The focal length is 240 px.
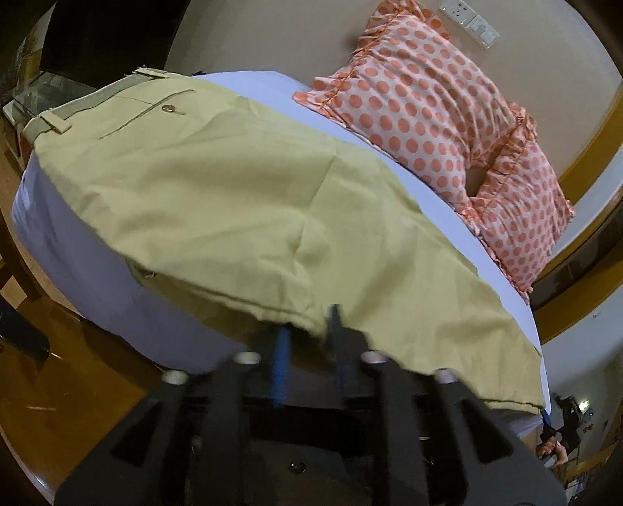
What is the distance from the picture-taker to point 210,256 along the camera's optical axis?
102 millimetres

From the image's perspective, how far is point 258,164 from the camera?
0.146 meters

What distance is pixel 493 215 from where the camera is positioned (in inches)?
19.71

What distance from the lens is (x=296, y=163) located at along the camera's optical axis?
6.55 inches

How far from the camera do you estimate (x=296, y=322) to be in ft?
0.334

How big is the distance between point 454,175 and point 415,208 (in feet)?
0.938

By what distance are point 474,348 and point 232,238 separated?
27.2cm

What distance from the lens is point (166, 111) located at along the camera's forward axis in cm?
14.0

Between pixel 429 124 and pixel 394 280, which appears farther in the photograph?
pixel 429 124

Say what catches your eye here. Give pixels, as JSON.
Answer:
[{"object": "pale blue sheet", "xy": [58, 217]}, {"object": "wall socket", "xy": [467, 19]}]

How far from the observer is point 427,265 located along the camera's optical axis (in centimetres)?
24.4

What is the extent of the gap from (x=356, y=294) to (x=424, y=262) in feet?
0.422

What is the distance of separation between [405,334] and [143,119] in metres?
0.254

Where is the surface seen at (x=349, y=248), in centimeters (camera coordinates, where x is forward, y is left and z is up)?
(17.2, -2.8, 0.4)

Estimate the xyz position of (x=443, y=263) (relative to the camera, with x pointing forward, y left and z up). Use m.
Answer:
(0.271, -0.169, -0.012)

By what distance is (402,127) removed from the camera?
1.327ft

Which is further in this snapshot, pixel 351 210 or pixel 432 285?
pixel 432 285

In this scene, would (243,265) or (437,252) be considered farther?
(437,252)
